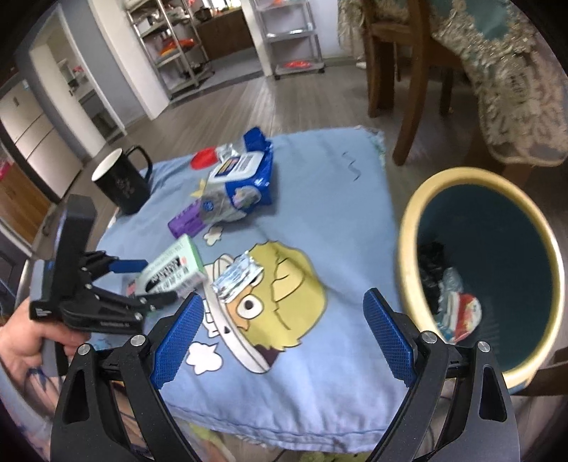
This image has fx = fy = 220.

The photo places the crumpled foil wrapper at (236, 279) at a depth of 23 cm.
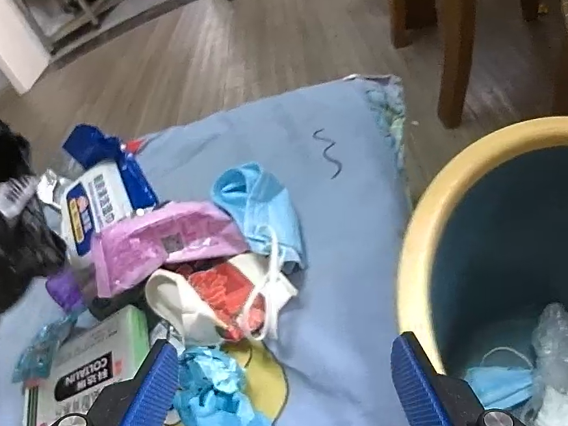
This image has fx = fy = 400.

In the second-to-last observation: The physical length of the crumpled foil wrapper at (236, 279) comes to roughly 6 cm.
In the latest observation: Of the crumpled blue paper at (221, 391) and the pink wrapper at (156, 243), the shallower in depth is the crumpled blue paper.
